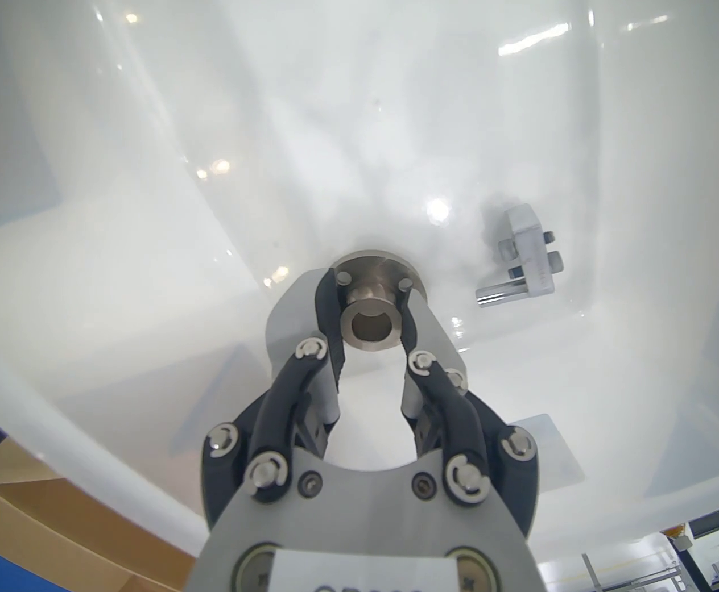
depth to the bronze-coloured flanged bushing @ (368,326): 0.132 m
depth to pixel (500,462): 0.070 m
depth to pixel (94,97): 0.098 m
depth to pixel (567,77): 0.100 m
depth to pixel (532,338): 0.162 m
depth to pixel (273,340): 0.102 m
